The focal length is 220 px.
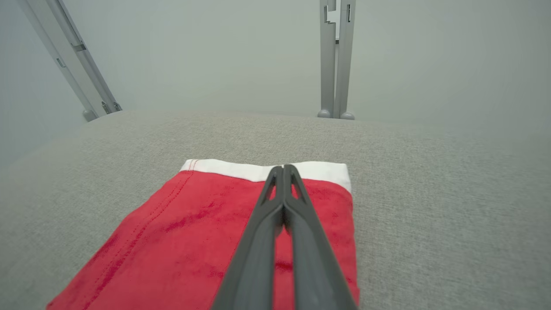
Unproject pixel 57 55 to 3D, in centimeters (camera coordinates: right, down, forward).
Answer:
(-85.7, -39.0, 80.2)

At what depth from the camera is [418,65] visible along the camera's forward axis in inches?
19.27

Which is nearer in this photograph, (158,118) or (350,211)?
(350,211)

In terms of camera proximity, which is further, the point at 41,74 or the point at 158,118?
the point at 41,74

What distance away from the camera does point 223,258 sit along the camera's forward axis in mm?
137

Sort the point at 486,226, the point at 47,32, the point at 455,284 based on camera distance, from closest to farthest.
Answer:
the point at 455,284, the point at 486,226, the point at 47,32

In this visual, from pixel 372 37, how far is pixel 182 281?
578 millimetres

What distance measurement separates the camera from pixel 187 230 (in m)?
0.152

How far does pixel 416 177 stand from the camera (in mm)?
212

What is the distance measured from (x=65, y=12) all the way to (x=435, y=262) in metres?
1.319

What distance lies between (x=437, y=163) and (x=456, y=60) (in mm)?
388

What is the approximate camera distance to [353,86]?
1.887 feet

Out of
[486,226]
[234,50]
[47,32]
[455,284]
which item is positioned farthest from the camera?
[47,32]

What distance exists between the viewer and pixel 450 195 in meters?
0.189

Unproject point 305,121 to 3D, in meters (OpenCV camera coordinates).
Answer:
(0.050, -0.056, 0.356)

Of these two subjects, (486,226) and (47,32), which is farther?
(47,32)

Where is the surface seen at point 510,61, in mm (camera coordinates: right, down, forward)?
(488, -195, 418)

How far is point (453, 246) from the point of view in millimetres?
153

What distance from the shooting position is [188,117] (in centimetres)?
41.9

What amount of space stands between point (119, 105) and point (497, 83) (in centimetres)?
136.9

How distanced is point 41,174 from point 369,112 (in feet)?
2.281

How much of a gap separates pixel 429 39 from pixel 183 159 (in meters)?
0.549

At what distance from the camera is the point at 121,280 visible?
0.420ft
